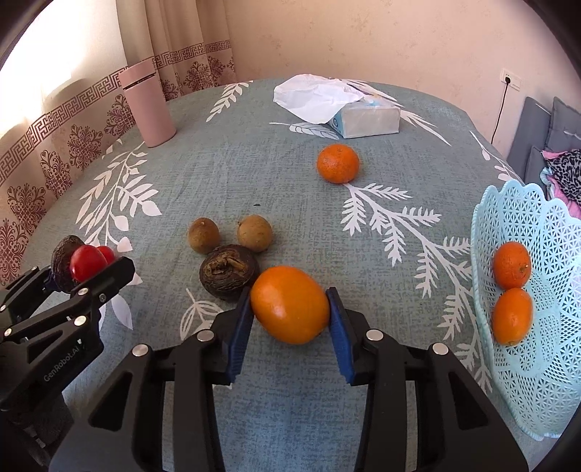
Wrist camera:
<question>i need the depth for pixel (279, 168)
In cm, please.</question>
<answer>I'd say 22.9 cm.</answer>
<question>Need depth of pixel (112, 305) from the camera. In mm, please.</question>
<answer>I'd estimate 145 mm.</answer>
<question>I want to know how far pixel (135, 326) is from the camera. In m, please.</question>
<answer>That's 0.133 m.</answer>
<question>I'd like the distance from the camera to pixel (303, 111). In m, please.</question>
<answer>0.264 m or so.</answer>
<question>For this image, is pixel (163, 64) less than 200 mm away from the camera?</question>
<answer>no</answer>
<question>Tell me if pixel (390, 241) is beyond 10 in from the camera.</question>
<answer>no</answer>
